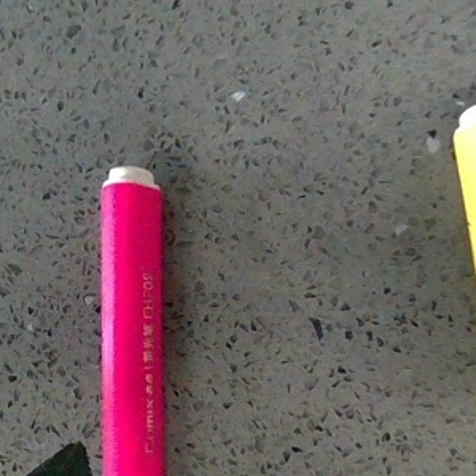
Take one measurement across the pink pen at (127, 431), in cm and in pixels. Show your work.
Physical size: about 1.4 cm
Edges: (102, 432), (161, 431)
Size in pixels = sqrt((161 - 102)^2 + (432 - 431)^2) = 59 px
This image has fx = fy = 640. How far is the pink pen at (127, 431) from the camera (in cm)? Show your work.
Depth = focal length * physical size / size in pixels = 640 * 1.4 / 59 = 15.2 cm
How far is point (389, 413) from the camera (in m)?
0.161
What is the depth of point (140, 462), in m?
0.157
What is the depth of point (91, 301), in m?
0.172
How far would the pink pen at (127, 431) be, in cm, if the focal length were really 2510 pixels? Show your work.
Depth = focal length * physical size / size in pixels = 2510 * 1.4 / 59 = 59.6 cm
